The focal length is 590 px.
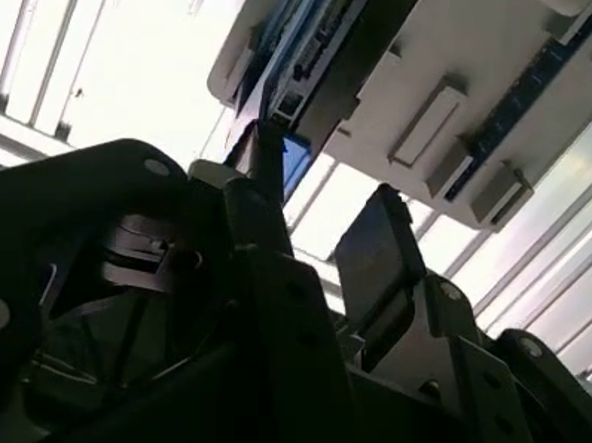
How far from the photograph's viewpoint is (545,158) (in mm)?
370

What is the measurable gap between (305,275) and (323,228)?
30.9cm

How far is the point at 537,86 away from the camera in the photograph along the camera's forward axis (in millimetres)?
321

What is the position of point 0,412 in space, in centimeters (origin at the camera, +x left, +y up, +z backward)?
(3.5, -2.3, -6.9)

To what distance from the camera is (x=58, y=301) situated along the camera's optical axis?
98 mm

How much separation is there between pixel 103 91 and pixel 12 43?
0.057 metres

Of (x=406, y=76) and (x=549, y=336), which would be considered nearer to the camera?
(x=406, y=76)

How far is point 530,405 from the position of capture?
0.366 ft

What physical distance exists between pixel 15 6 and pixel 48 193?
0.287m

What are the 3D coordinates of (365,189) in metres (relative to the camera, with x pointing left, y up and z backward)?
(-0.045, 0.021, -0.388)

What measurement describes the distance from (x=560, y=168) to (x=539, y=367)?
0.297 metres

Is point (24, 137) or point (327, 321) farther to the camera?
point (24, 137)

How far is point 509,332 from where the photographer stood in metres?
0.124

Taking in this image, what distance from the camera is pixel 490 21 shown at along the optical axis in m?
0.321

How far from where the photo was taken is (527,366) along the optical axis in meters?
0.117

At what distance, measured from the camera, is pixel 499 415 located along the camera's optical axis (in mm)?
88

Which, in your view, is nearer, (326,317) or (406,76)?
(326,317)

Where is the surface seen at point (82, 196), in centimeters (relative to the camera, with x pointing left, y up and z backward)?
(3.5, 0.4, -9.5)

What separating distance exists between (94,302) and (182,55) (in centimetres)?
26.4

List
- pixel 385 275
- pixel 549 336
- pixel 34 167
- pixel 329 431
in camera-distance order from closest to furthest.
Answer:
pixel 329 431 < pixel 34 167 < pixel 385 275 < pixel 549 336

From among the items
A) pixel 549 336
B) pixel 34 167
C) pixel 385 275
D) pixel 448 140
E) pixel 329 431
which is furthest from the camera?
pixel 549 336

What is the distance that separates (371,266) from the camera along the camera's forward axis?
143 mm

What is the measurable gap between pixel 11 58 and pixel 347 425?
343 millimetres
